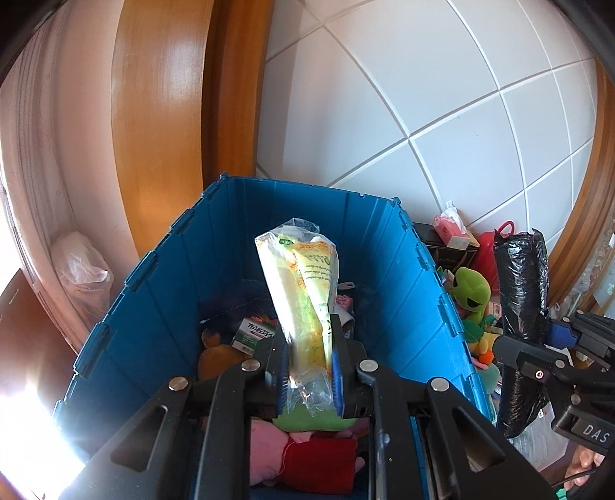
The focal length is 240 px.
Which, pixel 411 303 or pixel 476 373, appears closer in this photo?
pixel 476 373

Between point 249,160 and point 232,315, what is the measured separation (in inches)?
15.68

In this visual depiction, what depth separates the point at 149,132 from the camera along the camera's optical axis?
1.500 feet

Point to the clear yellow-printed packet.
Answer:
(303, 277)

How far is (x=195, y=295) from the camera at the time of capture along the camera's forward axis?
38.9 centimetres

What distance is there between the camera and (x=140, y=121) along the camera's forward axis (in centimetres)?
43.1

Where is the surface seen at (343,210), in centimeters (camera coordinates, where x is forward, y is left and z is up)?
(56.1, -8.8, 12.0)

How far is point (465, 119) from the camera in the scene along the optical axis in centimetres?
54.3

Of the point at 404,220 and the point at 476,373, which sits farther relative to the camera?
the point at 404,220

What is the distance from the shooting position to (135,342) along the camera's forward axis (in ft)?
0.707

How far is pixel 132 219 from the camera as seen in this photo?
62.3 centimetres

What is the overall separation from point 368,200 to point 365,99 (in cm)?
32.1

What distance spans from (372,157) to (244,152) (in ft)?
1.270

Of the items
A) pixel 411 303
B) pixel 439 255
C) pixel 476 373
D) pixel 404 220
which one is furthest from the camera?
pixel 439 255

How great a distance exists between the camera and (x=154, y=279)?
266mm

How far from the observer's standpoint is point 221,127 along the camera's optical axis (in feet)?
1.686

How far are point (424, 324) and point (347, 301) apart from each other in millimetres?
275

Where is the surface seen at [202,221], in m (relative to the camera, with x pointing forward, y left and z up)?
(0.401, 0.192, 0.071)
